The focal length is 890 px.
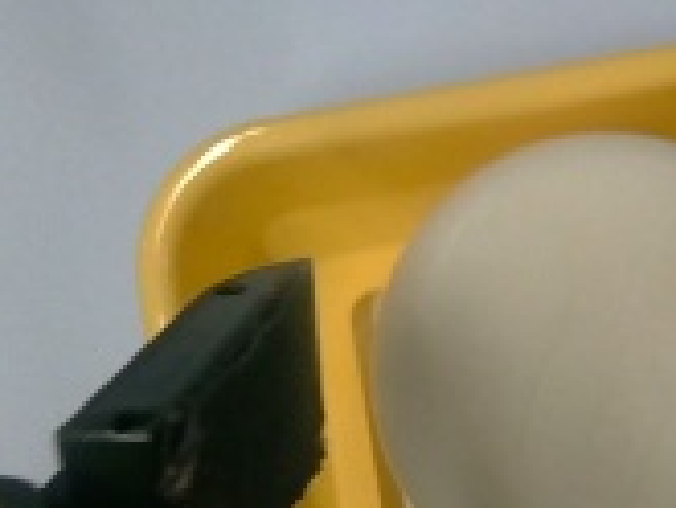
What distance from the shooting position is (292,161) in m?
0.138

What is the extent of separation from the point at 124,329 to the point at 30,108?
0.047 m

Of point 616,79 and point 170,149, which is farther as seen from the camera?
point 170,149

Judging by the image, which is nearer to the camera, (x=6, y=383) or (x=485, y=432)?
(x=485, y=432)

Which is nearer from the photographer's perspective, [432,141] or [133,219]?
[432,141]

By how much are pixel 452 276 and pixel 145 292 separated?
0.157 feet

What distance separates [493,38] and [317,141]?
5.2cm

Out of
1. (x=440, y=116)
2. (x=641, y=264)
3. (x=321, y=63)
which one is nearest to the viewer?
(x=641, y=264)

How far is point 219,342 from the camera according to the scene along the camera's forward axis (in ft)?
0.269

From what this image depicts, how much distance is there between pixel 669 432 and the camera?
0.105 metres

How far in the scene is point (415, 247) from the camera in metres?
0.120

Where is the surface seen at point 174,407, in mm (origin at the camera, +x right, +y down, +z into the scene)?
(-12, 12, 72)

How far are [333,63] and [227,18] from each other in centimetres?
2.3

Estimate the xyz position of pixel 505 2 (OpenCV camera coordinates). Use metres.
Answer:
(0.032, -0.048, 0.168)

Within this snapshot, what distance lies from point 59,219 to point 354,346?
6.5 centimetres

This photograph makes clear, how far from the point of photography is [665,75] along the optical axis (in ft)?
0.403

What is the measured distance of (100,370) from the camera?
0.580 feet

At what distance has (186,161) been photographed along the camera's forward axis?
0.139 m

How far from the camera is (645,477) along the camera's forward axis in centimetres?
10.5

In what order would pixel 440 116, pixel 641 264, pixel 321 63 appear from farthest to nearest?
pixel 321 63 > pixel 440 116 > pixel 641 264

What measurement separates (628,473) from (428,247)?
0.128 feet

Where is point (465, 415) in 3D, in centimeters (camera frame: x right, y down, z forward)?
(1.6, 2.1, 11.3)

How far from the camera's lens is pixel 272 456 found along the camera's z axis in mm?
85
